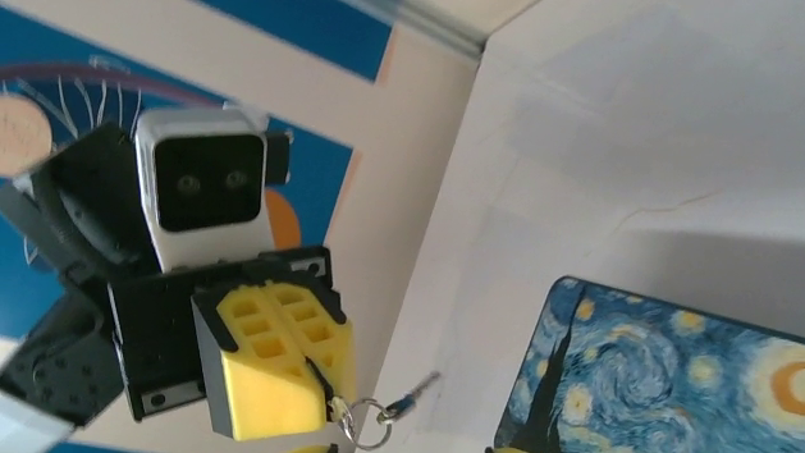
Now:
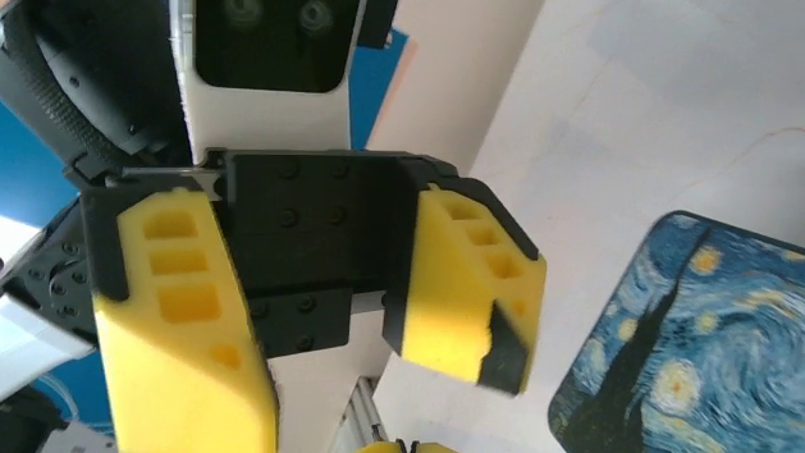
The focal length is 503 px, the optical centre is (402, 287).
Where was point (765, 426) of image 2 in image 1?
[631, 419]
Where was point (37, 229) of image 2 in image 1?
[15, 342]
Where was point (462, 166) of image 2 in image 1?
[410, 253]
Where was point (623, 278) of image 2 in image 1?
[536, 329]
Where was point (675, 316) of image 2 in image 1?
[571, 353]
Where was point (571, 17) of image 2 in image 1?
[485, 127]
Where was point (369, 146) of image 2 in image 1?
[325, 240]
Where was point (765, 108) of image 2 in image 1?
[625, 195]
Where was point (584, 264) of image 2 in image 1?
[516, 325]
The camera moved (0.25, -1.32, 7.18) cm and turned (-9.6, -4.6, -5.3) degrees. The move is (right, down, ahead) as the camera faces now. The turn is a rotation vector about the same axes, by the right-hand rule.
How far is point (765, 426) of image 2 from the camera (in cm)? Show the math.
Same point in image 1: (631, 419)
Lens distortion: small
With the camera's turn undone = (631, 419) rotated by (9.6, 4.6, 5.3) degrees = (663, 358)
Parallax in x = 663 - 765 = -102 px
Pixels from centre = 663 - 402 = 261 px
Depth = (focal length * move right - pixels from centre * move ahead) / parallax = (503 * 0.25 - 261 * 7.18) / (-102) = (125.75 - 1873.98) / (-102) = -1748.23 / (-102) = 17.1 cm
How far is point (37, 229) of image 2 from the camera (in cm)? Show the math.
Same point in image 1: (15, 342)
Lens distortion: small
With the camera's turn undone = (15, 342) rotated by (9.6, 4.6, 5.3) degrees = (76, 225)
Parallax in x = 76 - 37 = 39 px
Pixels from centre = 76 - 402 = -326 px
Depth = (focal length * move right - pixels from centre * move ahead) / parallax = (503 * 0.25 - (-326) * 7.18) / 39 = (125.75 - (-2340.68)) / 39 = 2466.43 / 39 = 63.2 cm
